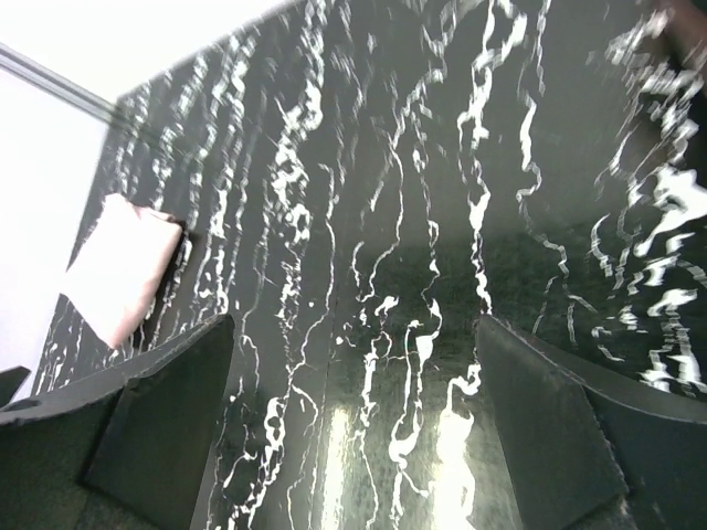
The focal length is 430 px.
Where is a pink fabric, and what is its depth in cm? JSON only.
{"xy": [116, 271], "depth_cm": 55.8}
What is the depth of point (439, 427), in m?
0.300
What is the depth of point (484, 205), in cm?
32.8
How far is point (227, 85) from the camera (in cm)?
59.7
